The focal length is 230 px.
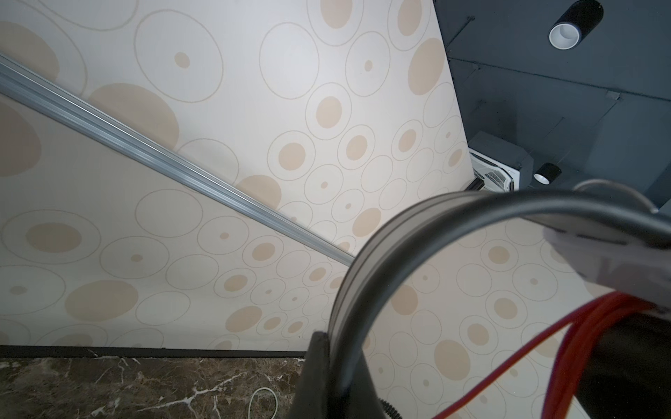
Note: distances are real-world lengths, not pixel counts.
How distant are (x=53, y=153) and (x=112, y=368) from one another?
0.412m

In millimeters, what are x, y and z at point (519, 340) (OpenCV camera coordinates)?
(542, 355, 679)

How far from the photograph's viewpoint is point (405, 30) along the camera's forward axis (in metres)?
0.460

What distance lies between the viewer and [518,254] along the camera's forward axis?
2.495ft

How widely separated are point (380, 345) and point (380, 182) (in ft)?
1.957

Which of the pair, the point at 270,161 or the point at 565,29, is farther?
the point at 565,29

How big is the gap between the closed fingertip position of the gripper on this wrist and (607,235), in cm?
10.0

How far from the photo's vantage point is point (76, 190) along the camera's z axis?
0.354 metres

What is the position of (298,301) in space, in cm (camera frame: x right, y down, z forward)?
(-11.5, 28.6, 78.5)

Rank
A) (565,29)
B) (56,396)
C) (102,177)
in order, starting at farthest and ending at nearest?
(565,29) → (56,396) → (102,177)

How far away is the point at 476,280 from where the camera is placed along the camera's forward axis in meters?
0.796

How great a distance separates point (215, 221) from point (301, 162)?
0.701ft

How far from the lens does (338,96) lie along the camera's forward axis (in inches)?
18.38

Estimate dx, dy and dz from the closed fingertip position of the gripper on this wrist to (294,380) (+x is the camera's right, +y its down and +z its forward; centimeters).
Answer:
(-12.9, 49.5, 70.5)

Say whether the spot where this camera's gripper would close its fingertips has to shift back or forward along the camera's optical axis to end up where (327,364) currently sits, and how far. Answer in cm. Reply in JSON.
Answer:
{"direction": "back", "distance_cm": 2.0}

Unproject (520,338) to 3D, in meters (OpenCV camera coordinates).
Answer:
(0.545, 0.351, 0.679)

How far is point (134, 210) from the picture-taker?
40.7 cm

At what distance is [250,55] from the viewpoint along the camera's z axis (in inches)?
14.32

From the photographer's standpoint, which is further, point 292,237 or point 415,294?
point 415,294

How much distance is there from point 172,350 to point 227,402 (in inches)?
7.29

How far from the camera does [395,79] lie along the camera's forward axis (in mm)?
507

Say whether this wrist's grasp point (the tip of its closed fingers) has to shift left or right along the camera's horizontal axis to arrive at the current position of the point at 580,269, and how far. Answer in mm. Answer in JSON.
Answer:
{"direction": "right", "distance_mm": 101}

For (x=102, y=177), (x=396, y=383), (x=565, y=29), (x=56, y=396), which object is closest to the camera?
(x=102, y=177)

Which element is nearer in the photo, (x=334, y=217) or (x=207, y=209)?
(x=207, y=209)

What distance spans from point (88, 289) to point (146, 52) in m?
0.419

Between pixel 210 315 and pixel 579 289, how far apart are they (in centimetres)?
101.6

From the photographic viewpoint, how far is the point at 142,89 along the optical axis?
327 millimetres
